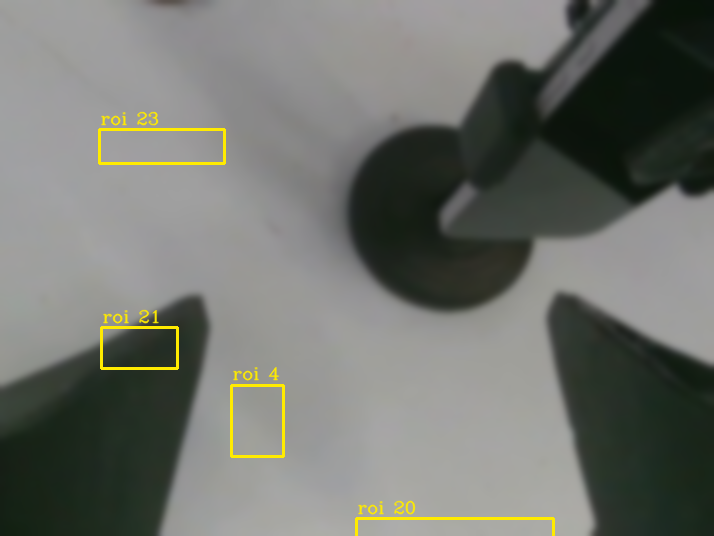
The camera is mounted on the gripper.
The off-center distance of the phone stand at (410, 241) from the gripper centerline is 0.016 m right.
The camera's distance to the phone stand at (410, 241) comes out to 0.342 m.
